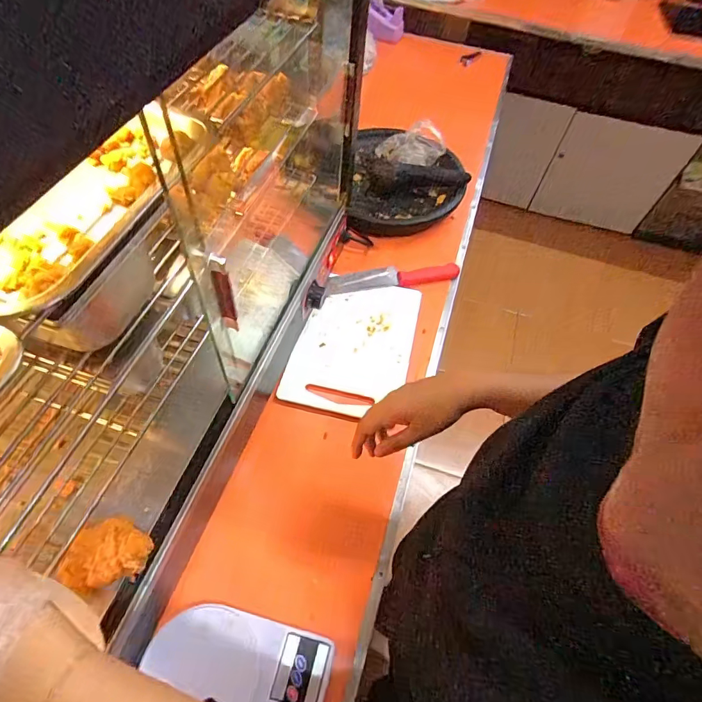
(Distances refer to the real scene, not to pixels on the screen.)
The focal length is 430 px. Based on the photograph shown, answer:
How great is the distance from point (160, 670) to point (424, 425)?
42.2cm

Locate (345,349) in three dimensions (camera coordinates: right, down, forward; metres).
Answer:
(-0.010, -0.003, 0.815)

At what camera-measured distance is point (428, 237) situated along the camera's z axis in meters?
1.008

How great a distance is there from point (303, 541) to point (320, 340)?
1.129 ft

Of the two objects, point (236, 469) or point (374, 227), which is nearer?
point (236, 469)

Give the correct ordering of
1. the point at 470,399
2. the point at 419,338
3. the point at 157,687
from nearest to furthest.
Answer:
1. the point at 157,687
2. the point at 470,399
3. the point at 419,338

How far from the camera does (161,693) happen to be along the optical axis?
288 mm

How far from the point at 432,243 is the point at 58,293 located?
849 millimetres

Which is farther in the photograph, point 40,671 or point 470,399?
point 470,399

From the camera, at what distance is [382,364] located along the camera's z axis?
79.6 centimetres

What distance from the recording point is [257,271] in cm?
85.7

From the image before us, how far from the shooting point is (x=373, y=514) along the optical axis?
2.125ft

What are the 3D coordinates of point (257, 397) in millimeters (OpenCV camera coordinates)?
(-157, 78, 732)

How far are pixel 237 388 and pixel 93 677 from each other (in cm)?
50.2

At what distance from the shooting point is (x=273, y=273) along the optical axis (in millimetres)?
873

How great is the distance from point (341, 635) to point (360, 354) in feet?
1.436

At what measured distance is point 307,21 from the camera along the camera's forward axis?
609 mm

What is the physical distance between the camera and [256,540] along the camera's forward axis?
24.90 inches

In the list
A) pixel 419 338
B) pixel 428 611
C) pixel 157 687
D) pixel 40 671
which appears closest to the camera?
pixel 40 671

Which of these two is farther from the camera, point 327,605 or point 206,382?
point 206,382

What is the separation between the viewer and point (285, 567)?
0.617 meters

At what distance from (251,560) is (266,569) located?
0.99 inches

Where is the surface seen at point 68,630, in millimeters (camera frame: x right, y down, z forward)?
(-179, 178, 277)
